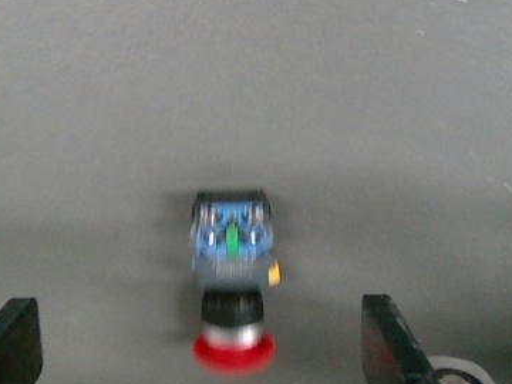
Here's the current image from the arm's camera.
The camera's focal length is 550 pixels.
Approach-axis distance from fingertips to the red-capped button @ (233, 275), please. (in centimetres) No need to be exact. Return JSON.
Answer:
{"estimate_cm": 8}
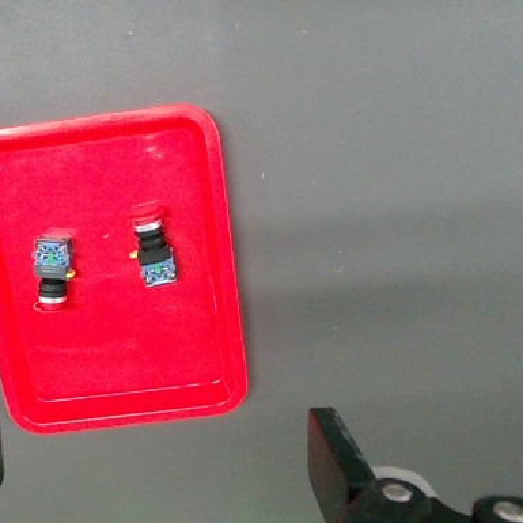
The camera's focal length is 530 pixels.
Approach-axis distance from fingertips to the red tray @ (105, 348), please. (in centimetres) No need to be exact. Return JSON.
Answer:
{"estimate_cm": 42}
